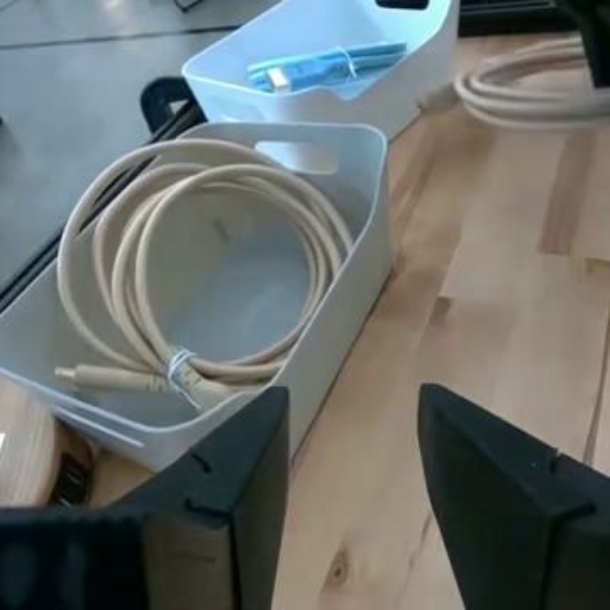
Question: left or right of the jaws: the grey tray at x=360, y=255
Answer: right

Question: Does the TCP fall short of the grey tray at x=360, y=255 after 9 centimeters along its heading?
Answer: yes

